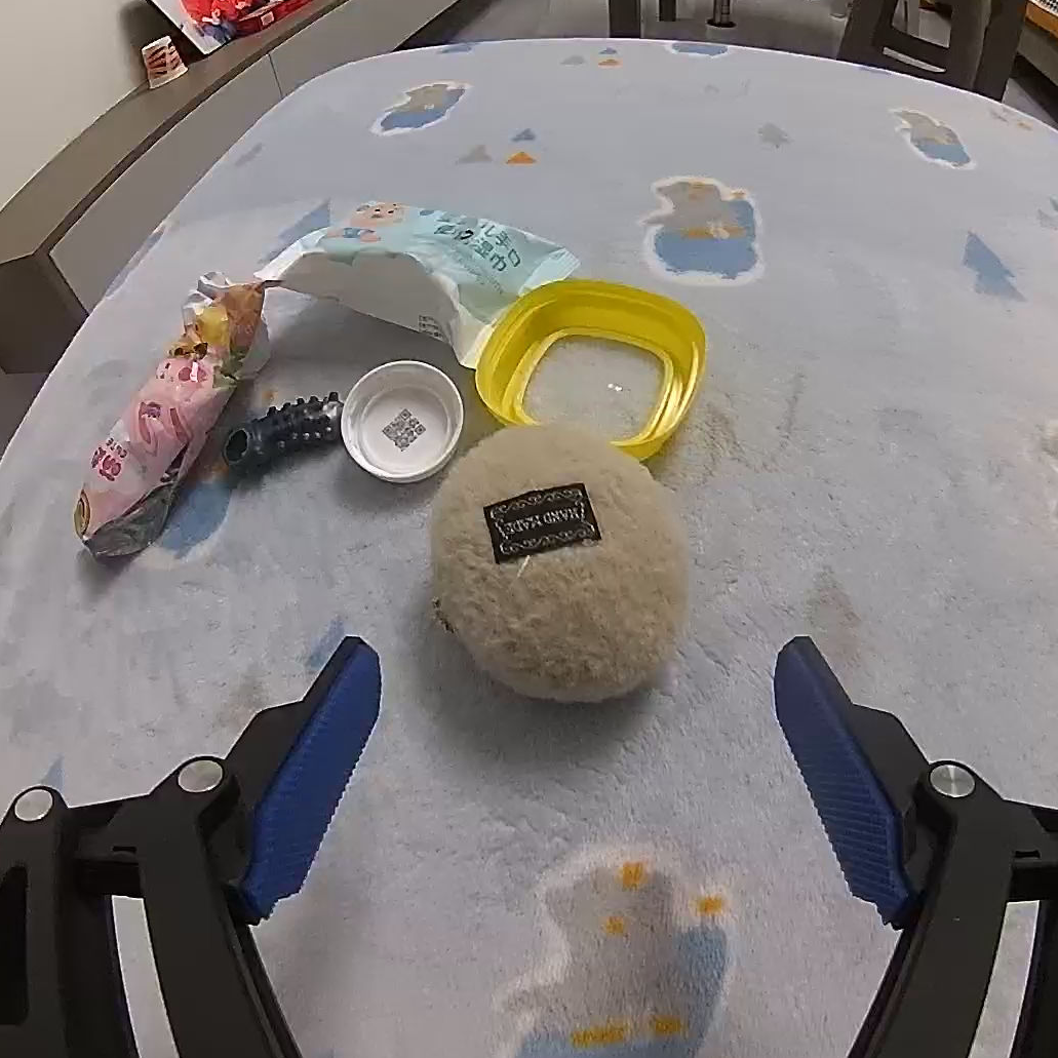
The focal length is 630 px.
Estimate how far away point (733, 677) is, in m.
0.165
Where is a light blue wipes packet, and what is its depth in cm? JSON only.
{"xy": [430, 262], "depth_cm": 20.6}
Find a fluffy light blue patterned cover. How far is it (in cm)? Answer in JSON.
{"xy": [882, 415], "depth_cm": 20.9}
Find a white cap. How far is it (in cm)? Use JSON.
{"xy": [400, 423], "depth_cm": 20.8}
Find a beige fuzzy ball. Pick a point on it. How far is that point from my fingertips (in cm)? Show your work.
Where the fingertips would meet: at (581, 675), depth ~ 12.9 cm
Beige fuzzy ball: at (558, 564), depth ~ 13.9 cm
Forward = object depth - fingertip depth = 13.9 - 12.9 = 1.0 cm
Right of the fingertips ~ -0.5 cm
Down from the fingertips ~ -2.2 cm
Distance = sqrt(forward**2 + right**2 + down**2) = sqrt(1.0**2 + (-0.5)**2 + (-2.2)**2) = 2.5 cm
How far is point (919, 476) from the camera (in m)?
0.195
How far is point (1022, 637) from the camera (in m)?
0.162
